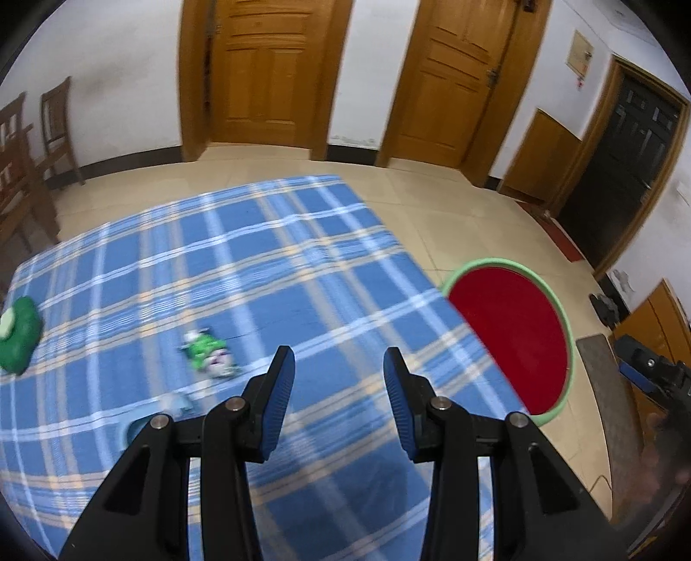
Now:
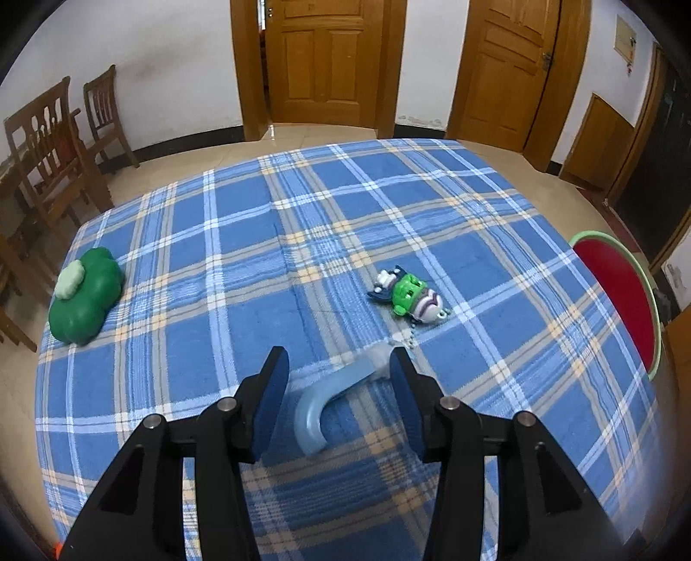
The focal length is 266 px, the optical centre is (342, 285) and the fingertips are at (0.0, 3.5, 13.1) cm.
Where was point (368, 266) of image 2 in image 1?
[191, 323]
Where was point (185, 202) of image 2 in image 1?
[85, 255]
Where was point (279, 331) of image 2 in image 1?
[124, 374]
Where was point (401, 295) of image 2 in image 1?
[195, 353]
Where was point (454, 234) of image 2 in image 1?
[277, 287]
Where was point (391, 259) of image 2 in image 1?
[210, 316]
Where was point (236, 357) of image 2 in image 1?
[100, 391]
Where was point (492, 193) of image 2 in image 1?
[346, 234]
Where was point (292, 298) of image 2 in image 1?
[135, 349]
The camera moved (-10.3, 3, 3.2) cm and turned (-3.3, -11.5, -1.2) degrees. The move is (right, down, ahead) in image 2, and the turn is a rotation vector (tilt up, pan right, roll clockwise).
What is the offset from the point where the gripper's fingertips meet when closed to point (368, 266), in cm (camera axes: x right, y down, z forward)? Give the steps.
In image 1: (191, 323)
Lens distortion: too large to triangulate
Depth by eye: about 18.3 cm
Right of the camera = (x - centre x) * depth / focal length = (368 - 342) * 18.3 / 266 = 1.8 cm
Down from the camera = (y - centre y) * depth / focal length = (266 - 285) * 18.3 / 266 = -1.3 cm
From the fingertips = (right, down, depth) - fingertips = (1.8, -1.3, 18.3) - (0.0, 3.5, 13.1) = (1.8, -4.8, 5.2) cm
Between the fingers? no
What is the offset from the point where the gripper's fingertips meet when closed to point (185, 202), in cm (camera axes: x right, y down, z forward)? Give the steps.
In image 1: (85, 255)
Lens distortion: significant, but it mostly cancels in the depth
Corrected for the turn = (85, 255) rotated by (3.3, 11.5, 1.2) degrees = (172, 241)
Shift in y = 241 - 202 = 39 px
Pixels from centre = 241 - 285 = -44 px
Depth = (focal length * move down - pixels from centre * move ahead) / shift = (266 * 3 - (-44) * 3.2) / 39 = (798 - (-140.8)) / 39 = 938.8 / 39 = 24.1 cm
Right of the camera: about -17.0 cm
Down from the camera: about -9.0 cm
From the fingertips = (right, down, depth) - fingertips = (-17.0, -9.0, 24.1) - (0.0, 3.5, 13.1) = (-17.0, -12.5, 11.0) cm
Between the fingers? no
